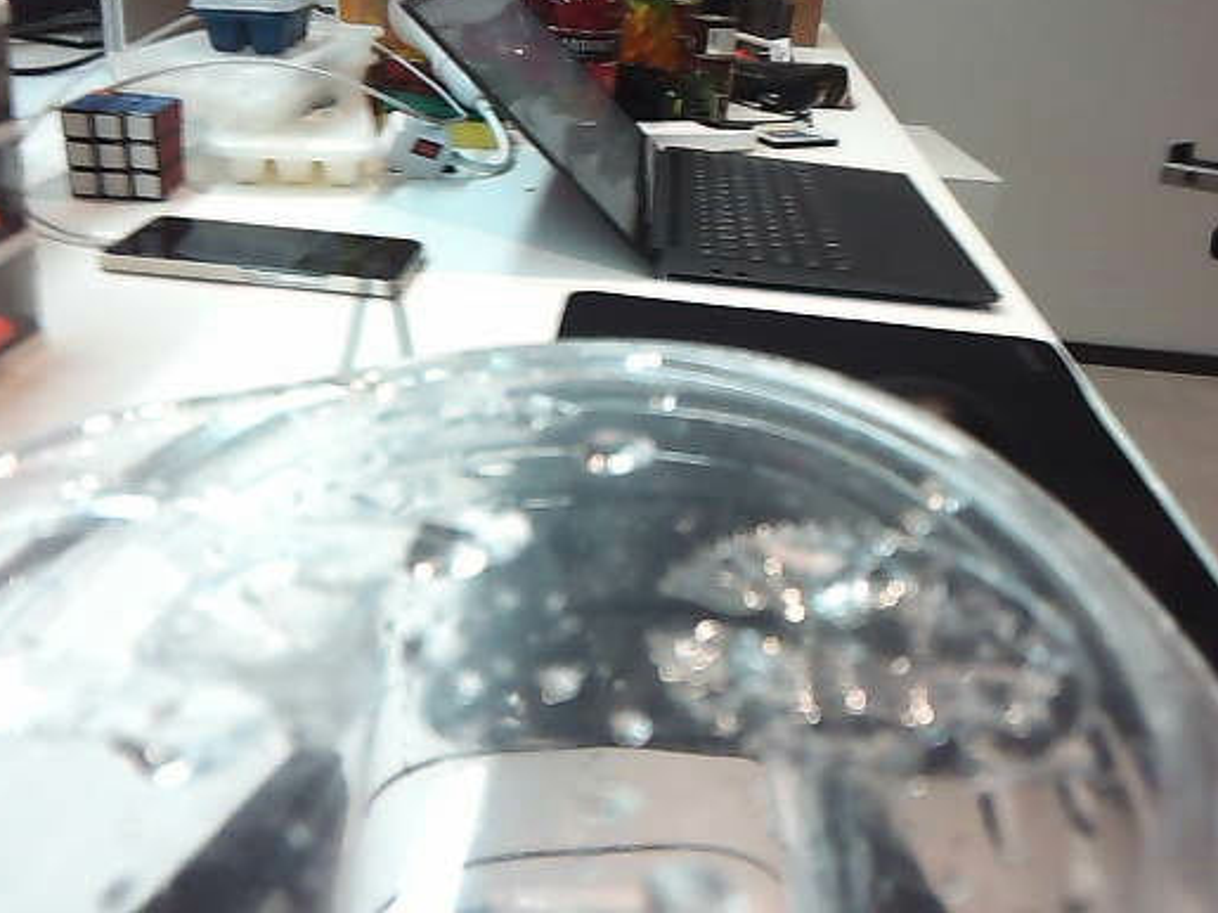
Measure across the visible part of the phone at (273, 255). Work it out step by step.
True size ≈ 16.2 cm
Endpoints: (118, 241), (412, 269)
Size in the image = √((412 − 118)² + (269 − 241)²) = 295 px
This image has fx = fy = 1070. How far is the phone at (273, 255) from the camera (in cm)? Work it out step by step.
Depth = focal length × true size / size in the image = 1070 × 16.2 / 295 = 58.8 cm
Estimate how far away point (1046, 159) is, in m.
2.143
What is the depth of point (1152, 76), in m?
2.072
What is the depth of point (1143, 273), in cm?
224.1
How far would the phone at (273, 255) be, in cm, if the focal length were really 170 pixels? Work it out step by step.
Depth = focal length × true size / size in the image = 170 × 16.2 / 295 = 9.3 cm
